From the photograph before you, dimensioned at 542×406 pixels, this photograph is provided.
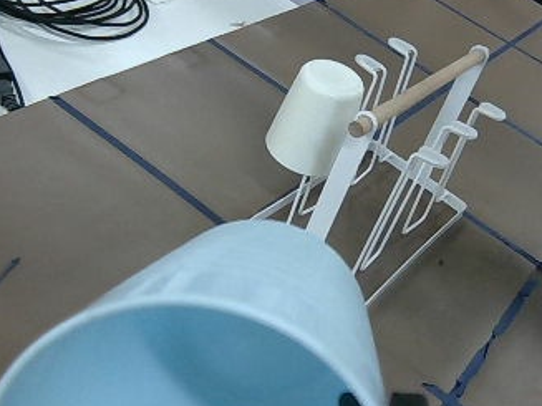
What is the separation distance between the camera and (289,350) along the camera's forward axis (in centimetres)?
21.1

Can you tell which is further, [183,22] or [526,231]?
[183,22]

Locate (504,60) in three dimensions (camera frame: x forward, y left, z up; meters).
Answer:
(1.157, -0.361, 0.220)

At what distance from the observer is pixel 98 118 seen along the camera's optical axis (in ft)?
2.53

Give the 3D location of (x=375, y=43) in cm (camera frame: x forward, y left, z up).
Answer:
(106.5, -14.7, 22.4)

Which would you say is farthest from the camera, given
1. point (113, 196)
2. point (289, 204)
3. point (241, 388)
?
point (289, 204)

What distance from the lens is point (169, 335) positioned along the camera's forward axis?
21.1 centimetres

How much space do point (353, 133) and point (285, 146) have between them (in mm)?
99

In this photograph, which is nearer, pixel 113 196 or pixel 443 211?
pixel 113 196

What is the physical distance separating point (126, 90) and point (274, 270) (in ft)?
2.25

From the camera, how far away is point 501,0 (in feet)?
4.39

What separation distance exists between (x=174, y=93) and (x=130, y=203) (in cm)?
18.5

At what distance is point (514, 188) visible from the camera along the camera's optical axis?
0.90 m

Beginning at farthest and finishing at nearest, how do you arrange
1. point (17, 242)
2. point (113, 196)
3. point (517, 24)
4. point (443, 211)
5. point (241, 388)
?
point (517, 24)
point (443, 211)
point (113, 196)
point (17, 242)
point (241, 388)

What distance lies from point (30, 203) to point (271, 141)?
0.21m

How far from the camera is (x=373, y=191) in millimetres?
810

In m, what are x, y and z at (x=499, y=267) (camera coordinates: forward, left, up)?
(0.778, -0.235, -0.067)

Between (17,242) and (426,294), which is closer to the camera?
(17,242)

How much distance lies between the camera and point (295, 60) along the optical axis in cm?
97.0

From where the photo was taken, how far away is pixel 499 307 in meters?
0.73

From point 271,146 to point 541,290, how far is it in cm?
32.2

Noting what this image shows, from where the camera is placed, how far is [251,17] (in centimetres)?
117.4

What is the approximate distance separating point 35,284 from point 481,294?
0.41 metres
